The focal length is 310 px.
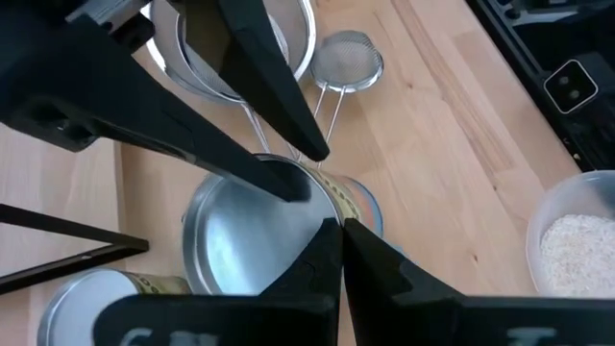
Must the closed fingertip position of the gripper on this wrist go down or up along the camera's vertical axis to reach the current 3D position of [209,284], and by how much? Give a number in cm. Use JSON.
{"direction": "down", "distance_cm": 2.5}

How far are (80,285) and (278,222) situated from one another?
0.569 ft

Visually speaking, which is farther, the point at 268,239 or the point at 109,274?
the point at 109,274

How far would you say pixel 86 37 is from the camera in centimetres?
7.2

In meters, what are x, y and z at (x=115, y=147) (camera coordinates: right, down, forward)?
(-0.194, -0.029, 0.308)

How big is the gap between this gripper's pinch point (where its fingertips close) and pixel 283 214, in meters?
0.025

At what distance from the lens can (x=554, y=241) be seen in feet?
0.915

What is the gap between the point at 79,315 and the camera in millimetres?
202

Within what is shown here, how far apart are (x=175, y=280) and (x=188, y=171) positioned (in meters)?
0.117

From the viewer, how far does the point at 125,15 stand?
0.317 feet

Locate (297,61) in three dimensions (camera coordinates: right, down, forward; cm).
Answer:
(-1.5, -13.1, 35.2)

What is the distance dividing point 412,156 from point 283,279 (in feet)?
0.967

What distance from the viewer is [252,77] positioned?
4.21 inches

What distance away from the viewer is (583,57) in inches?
11.78

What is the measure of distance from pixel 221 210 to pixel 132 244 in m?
0.203

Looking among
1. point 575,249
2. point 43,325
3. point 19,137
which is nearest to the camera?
point 43,325

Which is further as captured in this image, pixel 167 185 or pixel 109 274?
pixel 167 185

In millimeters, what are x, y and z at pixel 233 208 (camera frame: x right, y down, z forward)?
(-33, 13, 131)

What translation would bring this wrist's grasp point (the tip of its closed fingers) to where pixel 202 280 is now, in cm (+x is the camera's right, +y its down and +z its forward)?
(-5.5, 2.4, 1.8)

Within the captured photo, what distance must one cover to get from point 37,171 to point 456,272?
1.347 ft

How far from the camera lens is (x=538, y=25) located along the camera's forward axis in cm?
38.6

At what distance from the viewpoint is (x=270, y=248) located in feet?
0.411

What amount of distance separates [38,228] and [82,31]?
7.04 inches

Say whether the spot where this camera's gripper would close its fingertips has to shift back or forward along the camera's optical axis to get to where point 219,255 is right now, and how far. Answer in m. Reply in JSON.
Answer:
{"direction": "forward", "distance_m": 0.022}

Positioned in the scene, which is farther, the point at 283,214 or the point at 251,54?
the point at 283,214

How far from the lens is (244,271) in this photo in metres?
0.128

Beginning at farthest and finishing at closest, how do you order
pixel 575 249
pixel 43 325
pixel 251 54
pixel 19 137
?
pixel 19 137
pixel 575 249
pixel 43 325
pixel 251 54
